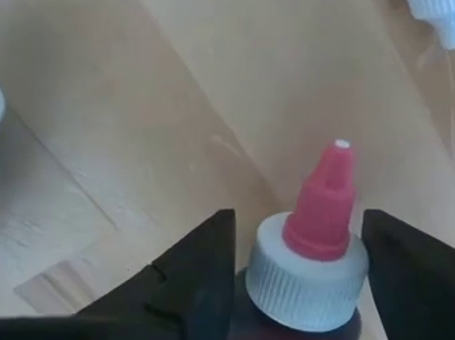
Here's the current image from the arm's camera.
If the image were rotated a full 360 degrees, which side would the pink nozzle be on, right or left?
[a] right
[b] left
[a]
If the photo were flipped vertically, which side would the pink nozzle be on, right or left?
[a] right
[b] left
[a]
